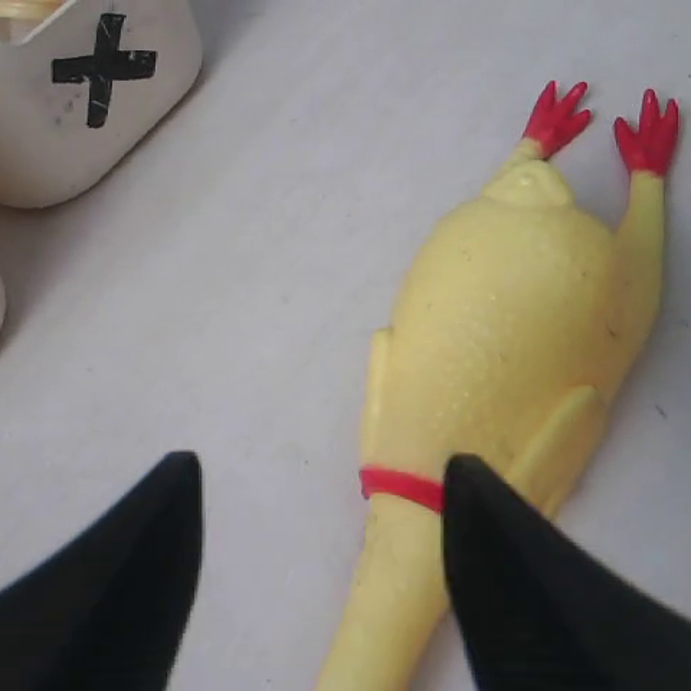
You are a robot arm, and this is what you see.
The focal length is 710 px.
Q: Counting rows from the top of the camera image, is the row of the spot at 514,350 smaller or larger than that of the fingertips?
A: The row number is smaller for the spot at 514,350.
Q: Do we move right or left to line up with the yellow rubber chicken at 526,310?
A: I'd say right.
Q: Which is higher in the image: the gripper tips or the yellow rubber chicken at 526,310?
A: The yellow rubber chicken at 526,310 is higher in the image.
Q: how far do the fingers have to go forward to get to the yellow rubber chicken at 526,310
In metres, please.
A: It's 0.108 metres.
